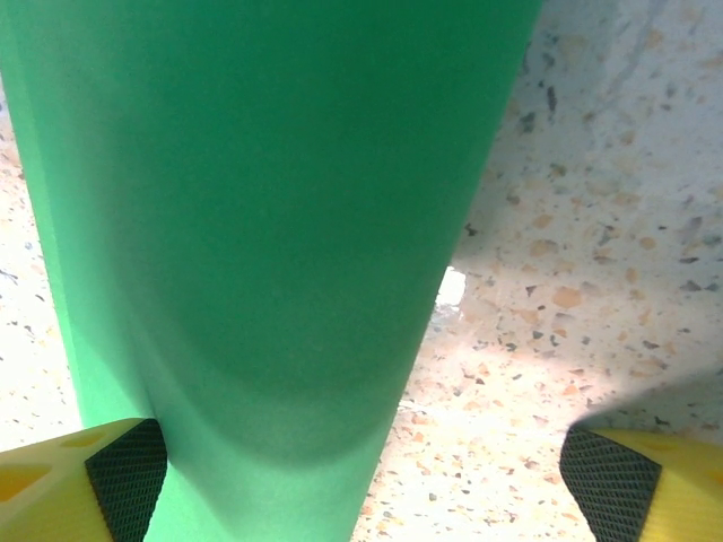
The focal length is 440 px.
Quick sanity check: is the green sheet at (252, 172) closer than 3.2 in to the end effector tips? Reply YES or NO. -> YES
